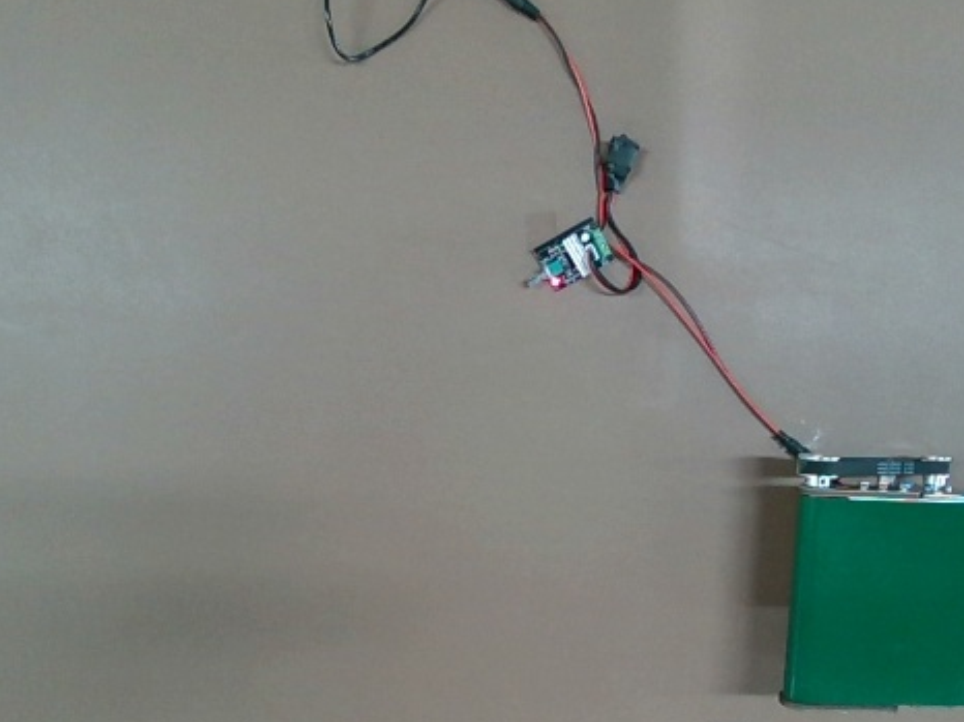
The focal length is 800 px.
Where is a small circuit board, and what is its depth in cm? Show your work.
Position in the image: (565, 259)
Endpoints: (527, 281), (605, 237)
Apparent size = sqrt((605 - 527)^2 + (281 - 237)^2) = 90 px
Real size ≈ 6.4 cm
Depth = focal length * real size / apparent size = 800 * 6.4 / 90 = 56.9 cm
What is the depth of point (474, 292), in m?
0.591
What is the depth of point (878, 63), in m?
0.585
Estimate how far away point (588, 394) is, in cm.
60.3
